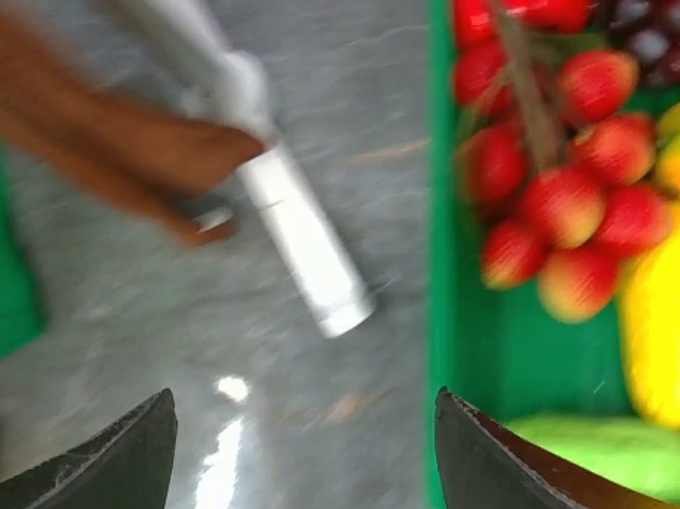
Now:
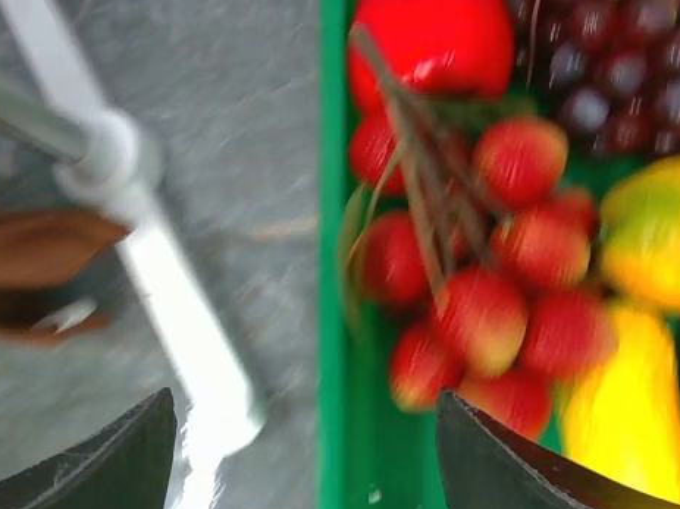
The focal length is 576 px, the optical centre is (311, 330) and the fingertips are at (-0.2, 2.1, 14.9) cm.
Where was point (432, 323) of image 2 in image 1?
[525, 210]
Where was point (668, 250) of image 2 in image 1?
out of view
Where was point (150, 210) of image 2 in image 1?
[268, 138]
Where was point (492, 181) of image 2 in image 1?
[574, 97]
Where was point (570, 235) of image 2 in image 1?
[636, 141]
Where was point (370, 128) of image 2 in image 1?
[469, 60]
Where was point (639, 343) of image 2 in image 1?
out of view
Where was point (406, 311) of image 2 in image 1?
[498, 209]
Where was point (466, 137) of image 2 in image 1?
[551, 66]
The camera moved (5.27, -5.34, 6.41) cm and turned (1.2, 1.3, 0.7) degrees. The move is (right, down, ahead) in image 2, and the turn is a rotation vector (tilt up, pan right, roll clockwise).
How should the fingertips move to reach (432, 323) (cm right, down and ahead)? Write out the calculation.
Match in image 1: (525, 210)
Lens distortion: small
Corrected for the turn = (525, 210) rotated by (-1.2, -1.3, -0.7) degrees = (508, 221)
Disparity in y = 221 − 323 = -102 px
Pixels from centre = 221 − 330 = -109 px
Depth = (focal length × move down − pixels from centre × move ahead) ÷ disparity = (576 × (-5.34) − (-109) × 6.41) ÷ (-102) = (-3075.84 − (-698.69)) ÷ (-102) = -2377.15 ÷ (-102) = 23.3 cm
Right of the camera = (x − centre x) × depth ÷ focal length = (432 − 311) × 23.3 ÷ 576 = 4.9 cm
Down from the camera = (y − centre y) × depth ÷ focal length = (323 − 330) × 23.3 ÷ 576 = -0.3 cm
Offset = (right, down, depth) − fingertips = (4.9, -0.3, 23.3) − (-0.2, 2.1, 14.9) = (5.1, -2.4, 8.4) cm
If I closed now, would that point be between the fingertips? no
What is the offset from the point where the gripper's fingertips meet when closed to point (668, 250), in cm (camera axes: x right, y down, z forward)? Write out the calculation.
Match in image 1: out of view, so can't triangulate
Depth by eye ≈ 22.4 cm
Right of the camera ≈ 14.1 cm
Down from the camera ≈ -3.2 cm
Offset = (right, down, depth) − fingertips = (14.1, -3.2, 22.4) − (-0.2, 2.1, 14.9) = (14.3, -5.3, 7.5) cm
If I closed now, would that point be between the fingertips? no
